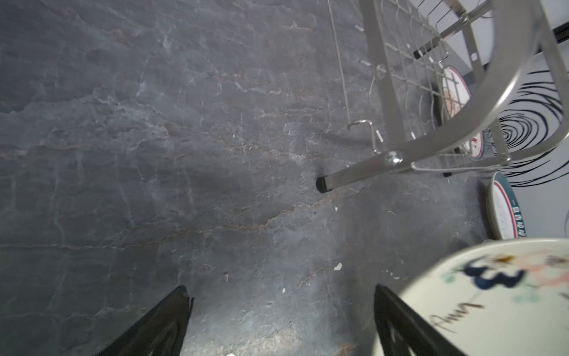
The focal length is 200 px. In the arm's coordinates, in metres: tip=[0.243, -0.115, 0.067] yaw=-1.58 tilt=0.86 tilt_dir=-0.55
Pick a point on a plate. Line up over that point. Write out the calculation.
Plate: pixel (490, 297)
Where the gripper would land: (236, 273)
Error right in the picture ≈ 0.162 m
Error up in the picture ≈ -0.018 m
Picture right, in the arm's axes = (cos(yaw), sin(yaw)) = (cos(-1.58), sin(-1.58)) = (-0.009, -1.000)
Picture up, in the arm's axes = (-sin(yaw), cos(yaw)) = (1.000, -0.009)
Move = error right × picture right + error up × picture up = 0.162 × (-0.009, -1.000) + (-0.018) × (1.000, -0.009) = (-0.019, -0.162) m
Goal = tip + move = (0.243, -0.115) + (-0.019, -0.162) = (0.224, -0.277) m
Distance to move = √((-0.019)² + (-0.162)²) = 0.163 m
Lined up before moving (within 0.02 m)? 0.163 ≥ 0.02, so no
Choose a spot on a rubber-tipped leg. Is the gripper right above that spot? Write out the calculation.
Rubber-tipped leg: pixel (321, 182)
Where the gripper would land: (236, 273)
Error right in the picture ≈ 0.082 m
Error up in the picture ≈ 0.073 m
Picture right, in the arm's axes = (cos(yaw), sin(yaw)) = (cos(-1.58), sin(-1.58)) = (-0.009, -1.000)
Picture up, in the arm's axes = (-sin(yaw), cos(yaw)) = (1.000, -0.009)
Move = error right × picture right + error up × picture up = 0.082 × (-0.009, -1.000) + 0.073 × (1.000, -0.009) = (0.072, -0.083) m
Goal = tip + move = (0.243, -0.115) + (0.072, -0.083) = (0.315, -0.198) m
Distance to move = √(0.072² + (-0.083)²) = 0.110 m
Lined up (within 0.02 m)? 0.110 ≥ 0.02, so no
